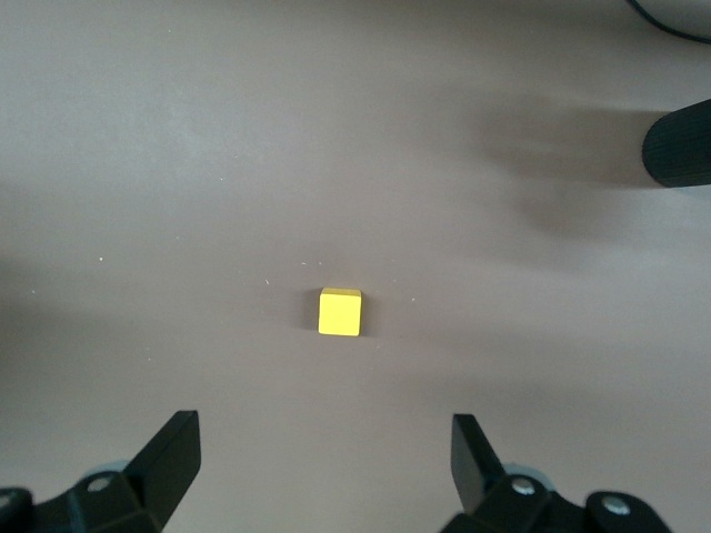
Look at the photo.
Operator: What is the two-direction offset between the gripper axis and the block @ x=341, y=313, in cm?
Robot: left by 0.6 cm and down by 3.6 cm
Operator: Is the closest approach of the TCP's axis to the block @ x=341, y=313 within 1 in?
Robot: nope
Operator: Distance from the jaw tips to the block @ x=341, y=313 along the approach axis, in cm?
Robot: ~35.1 cm
